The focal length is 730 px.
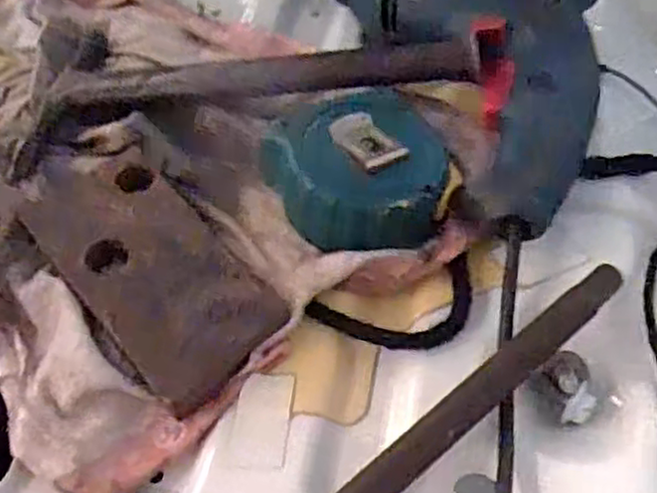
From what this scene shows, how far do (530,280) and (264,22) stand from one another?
252mm

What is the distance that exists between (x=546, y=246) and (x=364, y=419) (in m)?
0.12

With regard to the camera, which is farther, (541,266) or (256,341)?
(541,266)

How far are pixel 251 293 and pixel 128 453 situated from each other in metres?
0.08

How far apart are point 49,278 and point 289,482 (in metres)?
0.14

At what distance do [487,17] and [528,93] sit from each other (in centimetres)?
5.4

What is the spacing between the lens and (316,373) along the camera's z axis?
303 millimetres

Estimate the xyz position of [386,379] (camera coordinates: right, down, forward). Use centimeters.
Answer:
(2.5, 5.6, 30.7)

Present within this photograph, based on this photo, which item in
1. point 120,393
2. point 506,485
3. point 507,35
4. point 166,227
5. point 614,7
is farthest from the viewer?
point 614,7

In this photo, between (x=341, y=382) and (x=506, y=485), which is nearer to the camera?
(x=506, y=485)

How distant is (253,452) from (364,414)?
1.84 inches

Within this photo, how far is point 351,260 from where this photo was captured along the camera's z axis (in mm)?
317

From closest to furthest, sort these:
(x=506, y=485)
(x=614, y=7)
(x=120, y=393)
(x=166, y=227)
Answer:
(x=506, y=485), (x=120, y=393), (x=166, y=227), (x=614, y=7)

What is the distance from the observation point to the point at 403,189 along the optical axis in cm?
31.9

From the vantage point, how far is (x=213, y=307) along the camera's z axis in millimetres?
303

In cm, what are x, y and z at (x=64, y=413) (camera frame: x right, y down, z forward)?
(-10.0, 6.4, 28.9)

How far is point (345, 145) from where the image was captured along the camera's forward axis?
0.32 meters

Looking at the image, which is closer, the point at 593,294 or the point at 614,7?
the point at 593,294

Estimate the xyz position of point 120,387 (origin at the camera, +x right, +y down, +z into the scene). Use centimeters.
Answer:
(-8.1, 5.5, 29.4)

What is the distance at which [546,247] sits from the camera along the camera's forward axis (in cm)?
34.2

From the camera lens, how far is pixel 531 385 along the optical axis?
305 mm

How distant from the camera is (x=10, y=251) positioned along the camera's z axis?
0.33 meters

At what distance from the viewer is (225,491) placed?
27.8 centimetres
